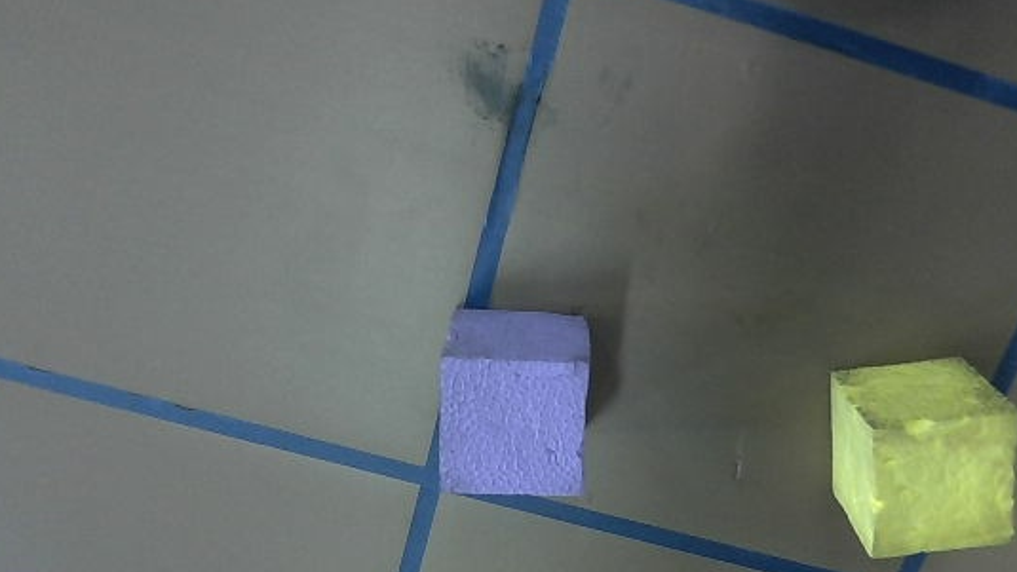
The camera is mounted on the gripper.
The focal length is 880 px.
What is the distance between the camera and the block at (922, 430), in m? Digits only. 0.348
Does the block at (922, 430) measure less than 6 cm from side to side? no
